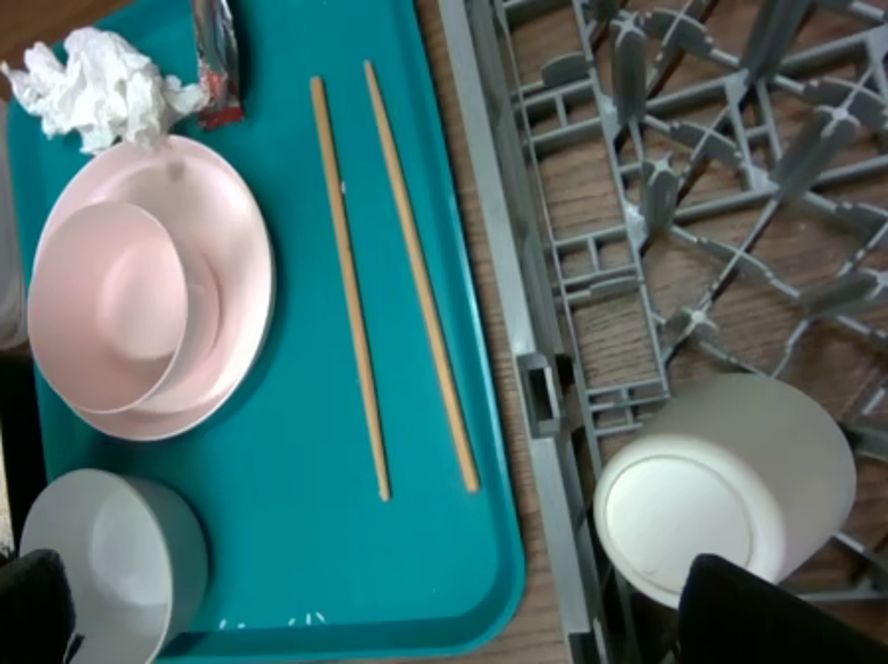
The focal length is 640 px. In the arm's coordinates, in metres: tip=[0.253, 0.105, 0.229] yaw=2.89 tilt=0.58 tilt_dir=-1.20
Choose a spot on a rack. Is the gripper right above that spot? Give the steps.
Rack: at (774, 178)
Going straight down, the gripper lands at: (547, 439)
Offset right in the image ≈ 0.095 m
Offset up in the image ≈ 0.113 m
Image right, in the arm's axes = (cos(yaw), sin(yaw)) = (cos(2.89), sin(2.89)) = (-0.969, 0.249)
Image up, in the arm's axes = (-sin(yaw), cos(yaw)) = (-0.249, -0.969)
Move = offset right * image right + offset up * image up = 0.095 * (-0.969, 0.249) + 0.113 * (-0.249, -0.969) = (-0.120, -0.086) m
Goal = tip + move = (0.253, 0.105) + (-0.120, -0.086) = (0.133, 0.019) m
Length of the move = sqrt((-0.120)^2 + (-0.086)^2) = 0.148 m
Lined up (within 0.02 m)? 0.148 >= 0.02, so no
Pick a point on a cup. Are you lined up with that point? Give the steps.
Cup: at (724, 485)
Going straight down, the gripper lands at: (547, 439)
Offset right in the image ≈ 0.063 m
Offset up in the image ≈ 0.000 m
Image right, in the arm's axes = (cos(yaw), sin(yaw)) = (cos(2.89), sin(2.89)) = (-0.969, 0.249)
Image up, in the arm's axes = (-sin(yaw), cos(yaw)) = (-0.249, -0.969)
Move = offset right * image right + offset up * image up = 0.063 * (-0.969, 0.249) + 0.000 * (-0.249, -0.969) = (-0.061, 0.016) m
Goal = tip + move = (0.253, 0.105) + (-0.061, 0.016) = (0.192, 0.121) m
Length of the move = sqrt((-0.061)^2 + 0.016^2) = 0.063 m
Lined up (within 0.02 m)? 0.063 >= 0.02, so no
